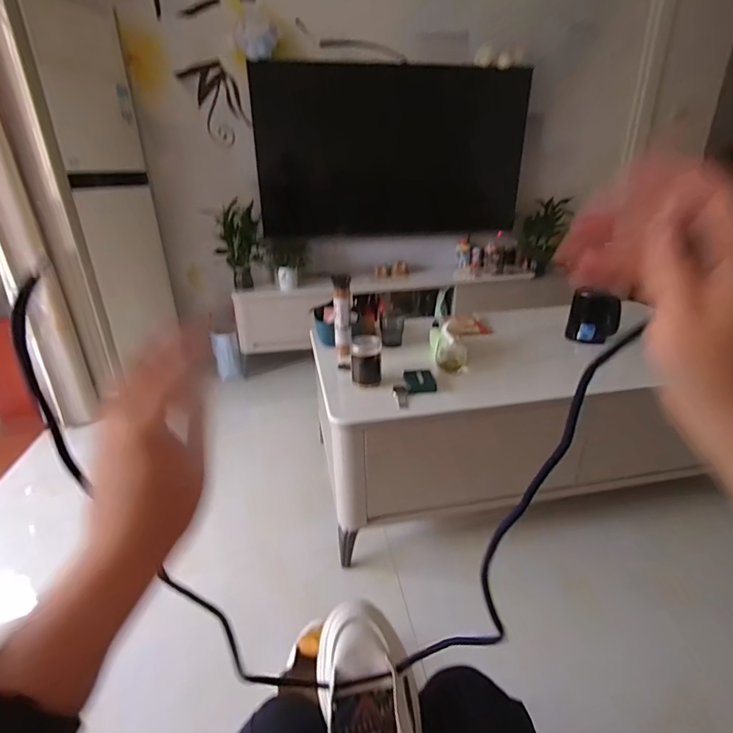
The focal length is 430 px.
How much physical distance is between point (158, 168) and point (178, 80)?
42.1 centimetres

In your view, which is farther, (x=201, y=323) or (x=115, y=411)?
(x=201, y=323)

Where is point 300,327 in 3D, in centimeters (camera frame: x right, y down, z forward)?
(-38.8, -23.3, 250.8)

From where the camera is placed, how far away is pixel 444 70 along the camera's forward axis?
2.255 meters

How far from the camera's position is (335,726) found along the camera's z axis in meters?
0.458

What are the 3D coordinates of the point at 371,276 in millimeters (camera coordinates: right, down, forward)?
(33, -563, 2684)

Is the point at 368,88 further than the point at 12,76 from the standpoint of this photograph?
Yes

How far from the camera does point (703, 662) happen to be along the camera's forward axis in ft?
3.498

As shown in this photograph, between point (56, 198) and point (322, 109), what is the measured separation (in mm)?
1366

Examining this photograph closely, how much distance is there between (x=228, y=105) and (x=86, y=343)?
135.6cm

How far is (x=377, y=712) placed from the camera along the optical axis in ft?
1.588

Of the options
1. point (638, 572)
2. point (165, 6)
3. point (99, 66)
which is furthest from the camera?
point (165, 6)

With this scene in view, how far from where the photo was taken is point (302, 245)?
2.288 m

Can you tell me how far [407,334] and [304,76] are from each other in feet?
5.175

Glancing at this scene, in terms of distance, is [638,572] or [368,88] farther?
[368,88]

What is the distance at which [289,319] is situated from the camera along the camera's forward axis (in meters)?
2.472

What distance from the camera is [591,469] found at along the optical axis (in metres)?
1.237

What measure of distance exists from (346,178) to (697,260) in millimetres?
2606

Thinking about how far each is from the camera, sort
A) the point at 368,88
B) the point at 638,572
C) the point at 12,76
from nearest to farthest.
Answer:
the point at 638,572 < the point at 12,76 < the point at 368,88

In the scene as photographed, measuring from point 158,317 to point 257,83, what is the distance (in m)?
1.247

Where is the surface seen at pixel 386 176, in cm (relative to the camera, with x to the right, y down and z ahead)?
(12.3, -116.4, 262.0)

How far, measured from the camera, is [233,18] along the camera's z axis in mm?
1902

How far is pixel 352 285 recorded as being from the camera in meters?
2.525
